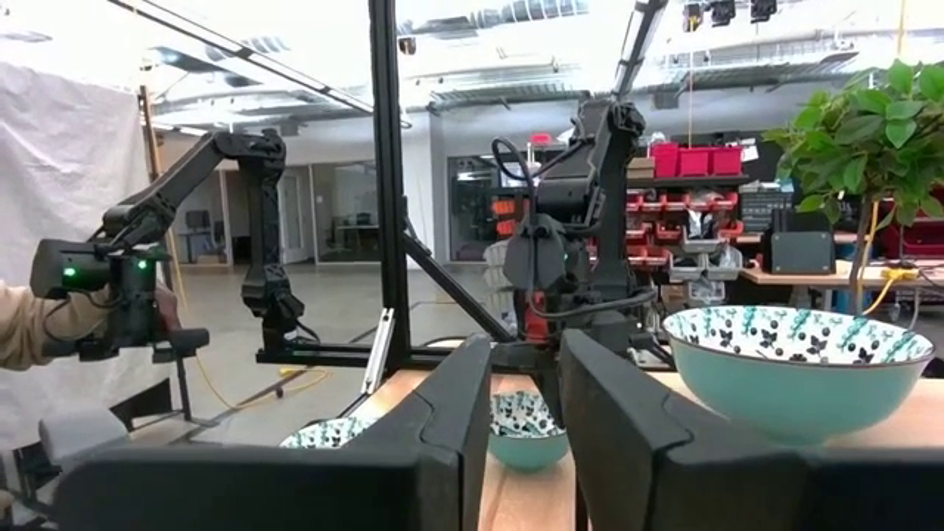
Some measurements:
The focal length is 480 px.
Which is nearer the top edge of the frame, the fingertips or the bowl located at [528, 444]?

the fingertips

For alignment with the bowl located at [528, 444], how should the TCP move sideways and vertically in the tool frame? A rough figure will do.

right 0.04 m / down 0.27 m

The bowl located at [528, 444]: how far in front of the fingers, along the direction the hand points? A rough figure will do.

~0.28 m

